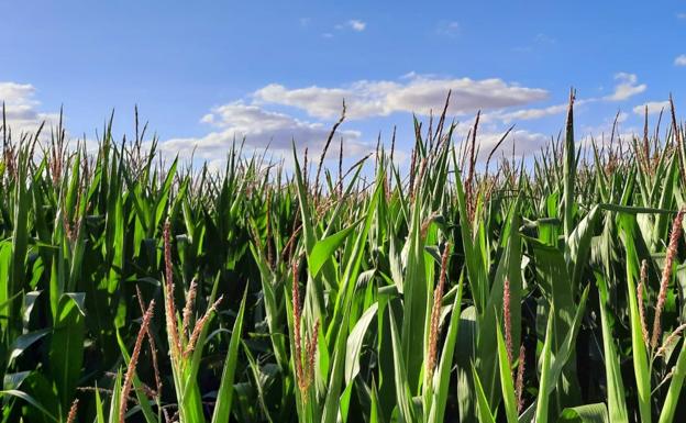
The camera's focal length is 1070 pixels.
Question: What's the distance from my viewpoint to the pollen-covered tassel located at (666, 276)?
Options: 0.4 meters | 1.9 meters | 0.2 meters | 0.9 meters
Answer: 1.9 meters

